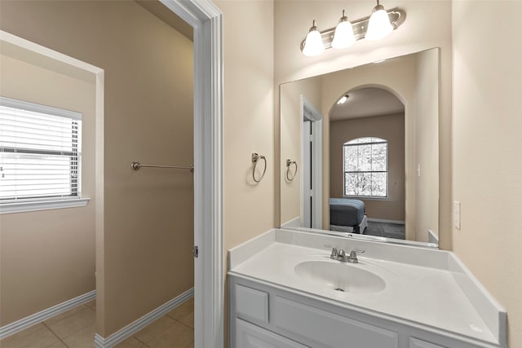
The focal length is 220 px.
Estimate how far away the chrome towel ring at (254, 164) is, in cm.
139.7
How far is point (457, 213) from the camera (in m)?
1.021
